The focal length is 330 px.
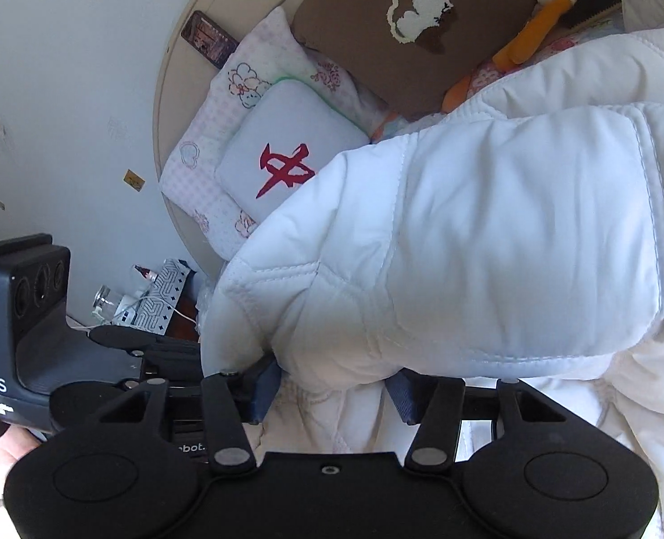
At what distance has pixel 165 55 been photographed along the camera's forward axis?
642mm

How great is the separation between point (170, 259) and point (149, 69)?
2.553 ft

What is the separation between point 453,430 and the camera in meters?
0.06

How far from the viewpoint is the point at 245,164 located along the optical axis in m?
0.68

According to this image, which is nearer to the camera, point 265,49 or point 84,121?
point 265,49

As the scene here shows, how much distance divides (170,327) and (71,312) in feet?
3.48

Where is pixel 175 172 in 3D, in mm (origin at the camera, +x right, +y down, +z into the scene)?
(-430, -272, 811)

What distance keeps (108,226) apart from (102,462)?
4.710 feet

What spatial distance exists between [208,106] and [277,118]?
0.22 m

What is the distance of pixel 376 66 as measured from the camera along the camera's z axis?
0.52 m

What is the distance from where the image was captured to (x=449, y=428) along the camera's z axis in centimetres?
6.4

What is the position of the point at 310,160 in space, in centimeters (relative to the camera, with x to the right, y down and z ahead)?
(-4.1, -21.5, 62.4)

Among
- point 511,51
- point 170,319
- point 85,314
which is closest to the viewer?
point 511,51

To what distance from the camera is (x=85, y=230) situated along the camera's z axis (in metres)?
1.16

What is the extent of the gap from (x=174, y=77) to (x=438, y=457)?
3.071 ft

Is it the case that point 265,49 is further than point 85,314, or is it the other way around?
point 85,314

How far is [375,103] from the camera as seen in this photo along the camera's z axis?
0.61m

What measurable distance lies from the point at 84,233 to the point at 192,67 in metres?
0.99

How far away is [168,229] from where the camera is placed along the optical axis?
1.12 metres

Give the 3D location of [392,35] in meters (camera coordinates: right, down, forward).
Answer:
(0.103, -0.398, 0.448)

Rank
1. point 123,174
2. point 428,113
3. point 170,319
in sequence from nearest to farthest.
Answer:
point 428,113
point 123,174
point 170,319

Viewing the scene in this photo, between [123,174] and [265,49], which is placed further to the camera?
[123,174]

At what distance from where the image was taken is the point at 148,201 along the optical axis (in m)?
1.04
